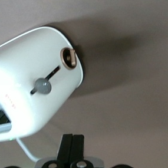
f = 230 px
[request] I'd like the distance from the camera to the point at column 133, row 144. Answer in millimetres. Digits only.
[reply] 484
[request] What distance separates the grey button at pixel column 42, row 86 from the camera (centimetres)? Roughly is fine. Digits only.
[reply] 30
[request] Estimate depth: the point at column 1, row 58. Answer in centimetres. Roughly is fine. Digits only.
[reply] 31
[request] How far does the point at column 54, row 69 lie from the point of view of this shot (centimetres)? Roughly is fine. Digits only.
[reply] 35
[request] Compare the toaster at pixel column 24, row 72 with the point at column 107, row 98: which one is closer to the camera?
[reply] toaster at pixel column 24, row 72
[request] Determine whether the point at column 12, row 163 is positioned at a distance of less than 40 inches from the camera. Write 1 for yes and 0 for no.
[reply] 1
